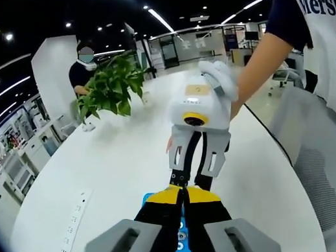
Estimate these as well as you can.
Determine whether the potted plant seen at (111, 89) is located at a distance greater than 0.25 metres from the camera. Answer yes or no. yes
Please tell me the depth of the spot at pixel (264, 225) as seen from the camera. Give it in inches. 6
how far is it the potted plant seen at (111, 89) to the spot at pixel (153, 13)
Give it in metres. 4.18
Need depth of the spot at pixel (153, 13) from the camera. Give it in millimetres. 3108
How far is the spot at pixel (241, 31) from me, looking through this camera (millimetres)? 4292
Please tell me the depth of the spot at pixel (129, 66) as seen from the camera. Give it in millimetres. 617
